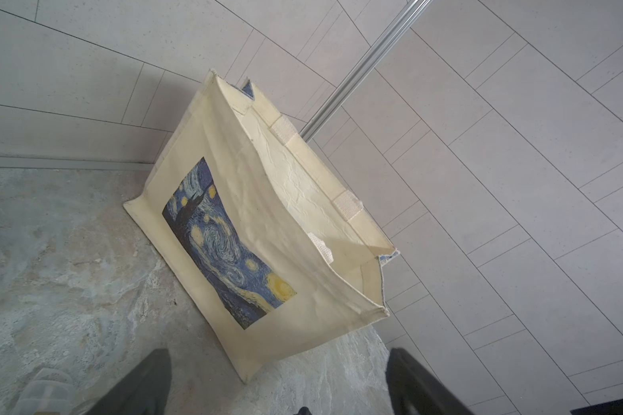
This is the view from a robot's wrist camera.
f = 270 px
The axial distance from the jaws to the canvas bag near (272, 244) is 8 inches.
Aligning the TCP with the canvas bag near (272, 244) requires a shift to the left.
